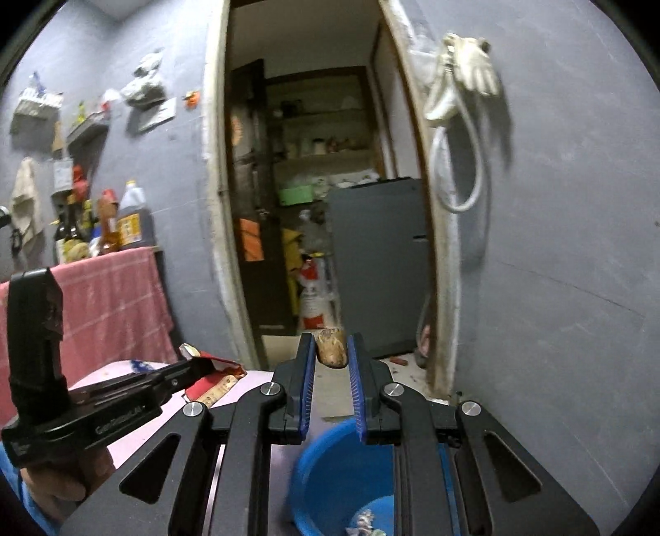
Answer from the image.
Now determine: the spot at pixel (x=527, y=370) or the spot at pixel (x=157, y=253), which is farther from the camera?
spot at pixel (x=157, y=253)

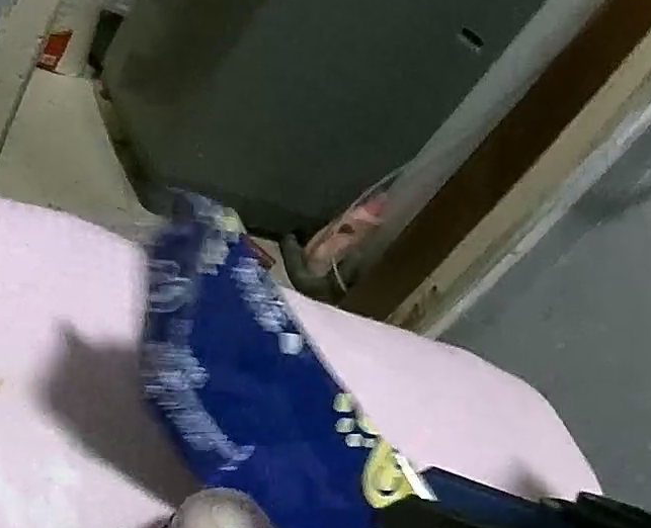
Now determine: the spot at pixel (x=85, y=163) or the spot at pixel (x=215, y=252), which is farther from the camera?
spot at pixel (x=85, y=163)

